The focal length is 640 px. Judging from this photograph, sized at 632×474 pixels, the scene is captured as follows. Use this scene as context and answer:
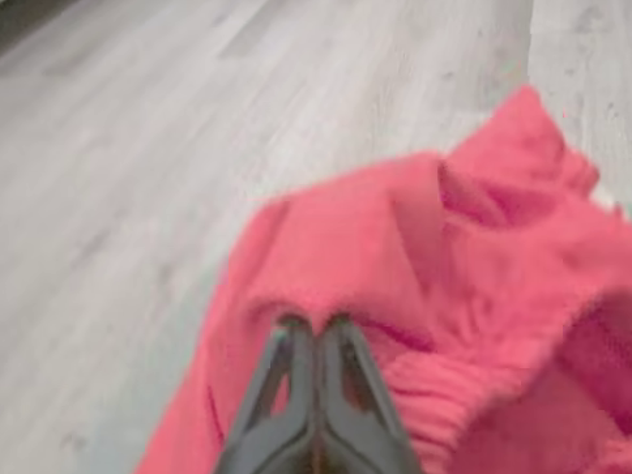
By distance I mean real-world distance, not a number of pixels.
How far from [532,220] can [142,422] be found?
195mm

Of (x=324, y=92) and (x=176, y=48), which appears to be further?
(x=176, y=48)

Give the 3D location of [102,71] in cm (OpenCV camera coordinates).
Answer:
(-55.7, -43.3, 169.4)

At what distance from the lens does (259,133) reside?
125.4 cm

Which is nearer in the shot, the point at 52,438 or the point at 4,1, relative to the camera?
the point at 52,438

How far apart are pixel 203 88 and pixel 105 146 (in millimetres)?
269

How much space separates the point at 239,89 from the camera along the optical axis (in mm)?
1436

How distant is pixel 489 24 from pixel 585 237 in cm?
143.2

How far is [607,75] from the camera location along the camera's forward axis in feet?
3.860

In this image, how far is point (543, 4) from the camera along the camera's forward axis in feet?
4.862

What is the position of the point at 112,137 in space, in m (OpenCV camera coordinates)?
(-0.430, -0.210, 1.371)

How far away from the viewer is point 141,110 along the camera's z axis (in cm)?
144.8

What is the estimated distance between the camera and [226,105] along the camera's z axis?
4.548 feet

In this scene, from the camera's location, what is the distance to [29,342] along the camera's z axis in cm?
90.3

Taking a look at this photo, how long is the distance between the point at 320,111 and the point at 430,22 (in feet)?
1.399

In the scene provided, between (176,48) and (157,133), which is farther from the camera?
(176,48)

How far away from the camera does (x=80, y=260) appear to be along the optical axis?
40.78 inches

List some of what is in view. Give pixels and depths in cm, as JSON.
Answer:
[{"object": "floor", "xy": [0, 174], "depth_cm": 134.2}]
